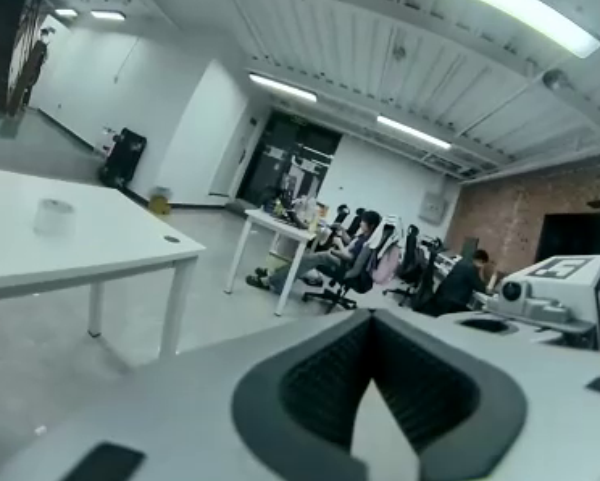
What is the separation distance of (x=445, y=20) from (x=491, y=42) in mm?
388

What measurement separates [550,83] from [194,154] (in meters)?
3.950

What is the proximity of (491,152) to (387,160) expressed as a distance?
165.2 cm

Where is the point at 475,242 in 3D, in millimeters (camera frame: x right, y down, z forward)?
(2069, 112, 2453)

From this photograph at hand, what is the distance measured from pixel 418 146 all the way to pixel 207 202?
11.682 feet

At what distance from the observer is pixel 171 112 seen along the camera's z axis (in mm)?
2803

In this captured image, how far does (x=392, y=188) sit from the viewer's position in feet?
12.095

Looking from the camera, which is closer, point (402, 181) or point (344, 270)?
point (344, 270)

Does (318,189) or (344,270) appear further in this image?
(318,189)

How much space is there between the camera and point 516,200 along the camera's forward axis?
7.046 feet

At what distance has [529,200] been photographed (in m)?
1.918

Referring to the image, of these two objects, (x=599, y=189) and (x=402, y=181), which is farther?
(x=402, y=181)

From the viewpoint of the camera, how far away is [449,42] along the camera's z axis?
112.2 centimetres

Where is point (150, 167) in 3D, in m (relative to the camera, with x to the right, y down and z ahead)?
(-1.929, -0.832, 2.950)

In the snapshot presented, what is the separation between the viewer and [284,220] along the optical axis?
1.983 meters

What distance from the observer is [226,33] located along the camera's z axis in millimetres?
2540

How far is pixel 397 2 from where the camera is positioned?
111.6cm

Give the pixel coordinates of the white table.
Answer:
(102,239)
